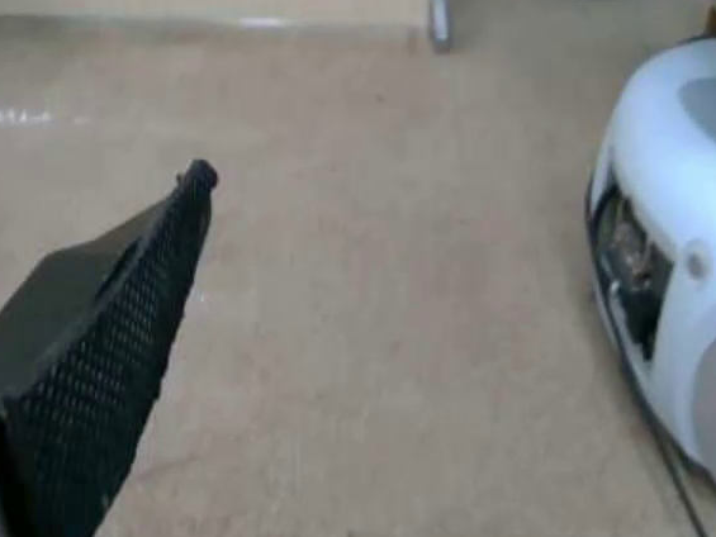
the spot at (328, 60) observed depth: 130.2 centimeters
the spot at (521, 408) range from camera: 65.1 centimeters
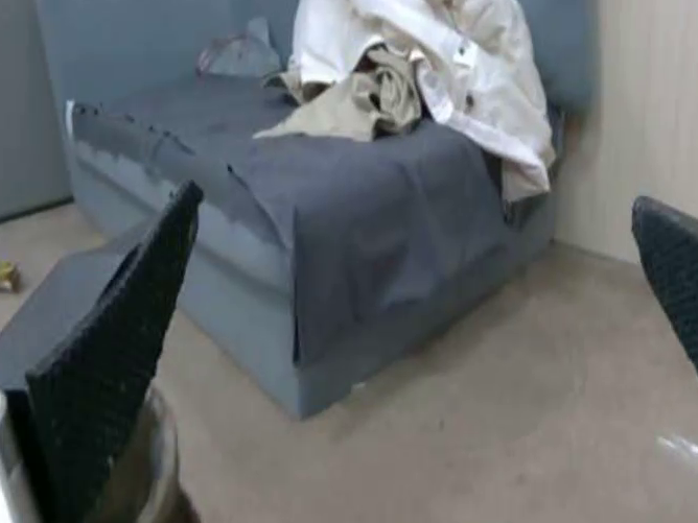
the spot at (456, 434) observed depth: 73.7 centimeters
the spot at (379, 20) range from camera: 95.1 centimeters
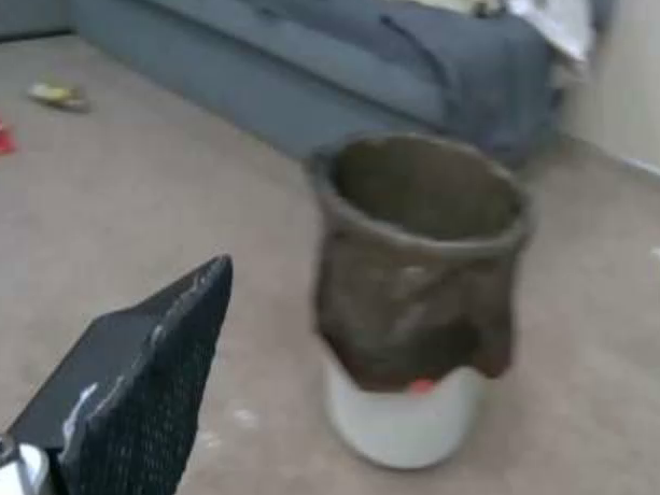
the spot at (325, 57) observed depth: 107.8 centimeters
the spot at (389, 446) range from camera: 57.4 centimeters
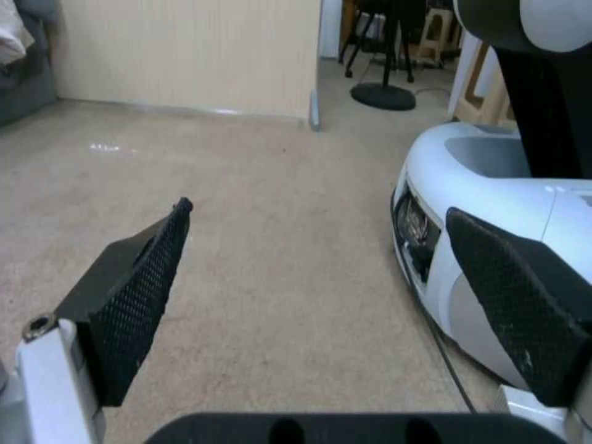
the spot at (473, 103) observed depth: 126.9 centimeters
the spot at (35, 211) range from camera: 73.2 centimeters
